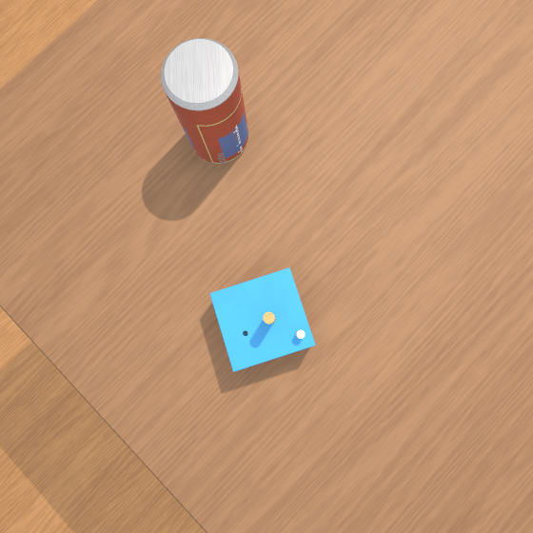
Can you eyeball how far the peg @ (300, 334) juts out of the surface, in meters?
0.01 m

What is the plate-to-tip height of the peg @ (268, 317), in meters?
0.04 m

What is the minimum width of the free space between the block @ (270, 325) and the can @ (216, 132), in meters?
0.14 m

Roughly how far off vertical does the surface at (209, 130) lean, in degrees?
0 deg

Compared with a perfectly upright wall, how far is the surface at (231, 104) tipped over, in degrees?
0 deg

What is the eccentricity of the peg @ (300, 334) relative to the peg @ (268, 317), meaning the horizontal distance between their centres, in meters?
0.03 m

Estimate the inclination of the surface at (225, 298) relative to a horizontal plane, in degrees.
0 deg

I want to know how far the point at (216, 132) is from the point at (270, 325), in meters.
0.19 m

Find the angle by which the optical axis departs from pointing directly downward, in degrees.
8 deg

